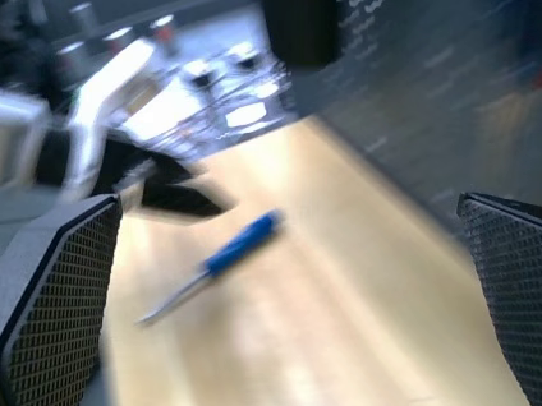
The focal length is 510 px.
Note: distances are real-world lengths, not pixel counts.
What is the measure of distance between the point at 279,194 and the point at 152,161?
7.25 inches

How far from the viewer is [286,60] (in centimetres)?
34.1

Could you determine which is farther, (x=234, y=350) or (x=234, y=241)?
(x=234, y=241)

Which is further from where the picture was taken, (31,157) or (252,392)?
(252,392)

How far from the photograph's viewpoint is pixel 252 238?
0.454 m

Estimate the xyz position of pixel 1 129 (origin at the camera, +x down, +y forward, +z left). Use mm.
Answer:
(-43, 285, 159)

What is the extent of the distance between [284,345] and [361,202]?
162mm

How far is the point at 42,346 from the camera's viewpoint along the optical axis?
0.218 feet

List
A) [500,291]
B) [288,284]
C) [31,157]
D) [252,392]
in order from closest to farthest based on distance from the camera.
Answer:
[500,291], [31,157], [252,392], [288,284]

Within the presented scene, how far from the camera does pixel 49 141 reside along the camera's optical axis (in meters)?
0.307

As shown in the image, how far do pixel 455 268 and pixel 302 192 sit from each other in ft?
0.549

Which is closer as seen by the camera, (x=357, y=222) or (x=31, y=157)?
(x=31, y=157)

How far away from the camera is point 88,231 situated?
0.084 metres

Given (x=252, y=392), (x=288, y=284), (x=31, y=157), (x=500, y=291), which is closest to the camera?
(x=500, y=291)

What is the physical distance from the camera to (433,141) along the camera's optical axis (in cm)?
37.2

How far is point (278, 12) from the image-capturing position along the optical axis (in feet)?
1.034

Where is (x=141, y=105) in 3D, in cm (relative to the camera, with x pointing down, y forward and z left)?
(-6.4, 32.1, 8.5)

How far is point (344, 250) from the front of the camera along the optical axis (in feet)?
1.416

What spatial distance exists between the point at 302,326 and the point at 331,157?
0.213 meters

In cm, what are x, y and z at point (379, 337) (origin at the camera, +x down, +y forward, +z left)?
(9.2, 36.1, -7.4)

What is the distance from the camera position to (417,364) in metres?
0.340

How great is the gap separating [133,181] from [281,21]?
0.146m

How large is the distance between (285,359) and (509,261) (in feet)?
0.955
